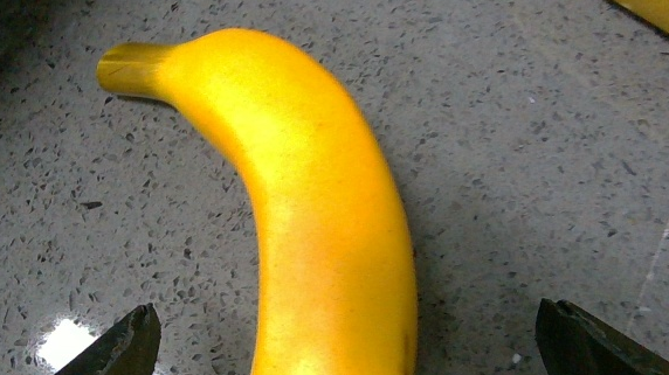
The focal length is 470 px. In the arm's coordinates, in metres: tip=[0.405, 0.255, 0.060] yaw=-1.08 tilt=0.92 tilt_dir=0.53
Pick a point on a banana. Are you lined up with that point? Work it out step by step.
Banana: at (318, 252)
Going straight down, the gripper lands at: (332, 314)
Gap right in the picture ~ -0.002 m
Gap up in the picture ~ 0.013 m
Picture right, in the arm's axes = (cos(yaw), sin(yaw)) = (cos(-1.08), sin(-1.08)) = (0.471, -0.882)
Picture up, in the arm's axes = (-sin(yaw), cos(yaw)) = (0.882, 0.471)
Move = gap right * picture right + gap up * picture up = -0.002 * (0.471, -0.882) + 0.013 * (0.882, 0.471) = (0.011, 0.008) m
New position = tip + move = (0.405, 0.255) + (0.011, 0.008) = (0.416, 0.263) m
Length of the move = sqrt(0.011**2 + 0.008**2) = 0.014 m
Lined up (within 0.02 m)? 0.014 < 0.02, so yes
